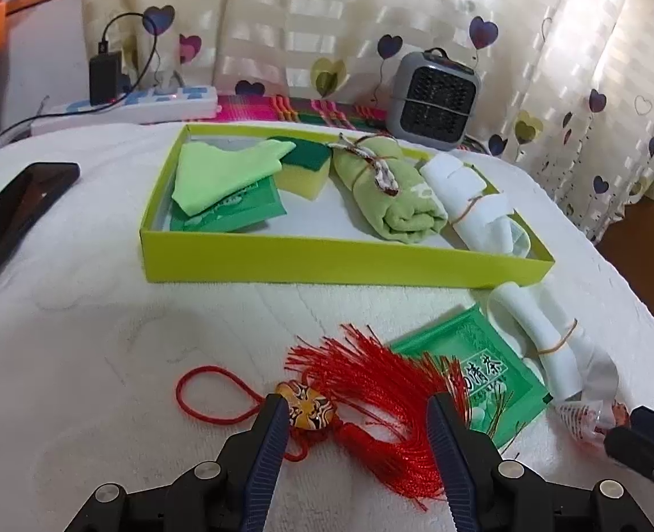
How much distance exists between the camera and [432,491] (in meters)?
0.124

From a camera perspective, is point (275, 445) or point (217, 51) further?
point (217, 51)

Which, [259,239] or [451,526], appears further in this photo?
[259,239]

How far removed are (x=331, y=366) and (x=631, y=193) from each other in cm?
102.3

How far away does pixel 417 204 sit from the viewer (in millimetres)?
222

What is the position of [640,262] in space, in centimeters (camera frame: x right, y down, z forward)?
(90.6, -4.7, 72.9)

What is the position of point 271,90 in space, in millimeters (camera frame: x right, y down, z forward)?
(-90, -275, 499)

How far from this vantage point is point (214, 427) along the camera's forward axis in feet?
0.432

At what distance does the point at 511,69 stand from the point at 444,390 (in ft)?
1.978

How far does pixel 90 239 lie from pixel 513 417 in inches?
10.84

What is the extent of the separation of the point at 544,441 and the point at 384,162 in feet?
0.705

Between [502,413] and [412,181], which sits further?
[412,181]

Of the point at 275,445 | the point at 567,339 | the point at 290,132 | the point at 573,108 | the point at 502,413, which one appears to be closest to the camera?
the point at 275,445

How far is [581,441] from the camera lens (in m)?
0.146

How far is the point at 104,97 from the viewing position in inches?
13.54

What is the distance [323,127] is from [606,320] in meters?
0.387

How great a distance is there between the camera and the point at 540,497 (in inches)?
2.16

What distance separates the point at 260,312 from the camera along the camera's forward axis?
0.597 feet

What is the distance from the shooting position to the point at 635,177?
655mm

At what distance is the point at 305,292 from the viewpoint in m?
0.199

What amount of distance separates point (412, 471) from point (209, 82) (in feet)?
1.787

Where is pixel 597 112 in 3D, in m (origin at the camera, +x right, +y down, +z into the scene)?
(0.679, -0.431, 0.652)

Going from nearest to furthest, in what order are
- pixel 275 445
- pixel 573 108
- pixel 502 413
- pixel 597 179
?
pixel 275 445 < pixel 502 413 < pixel 573 108 < pixel 597 179
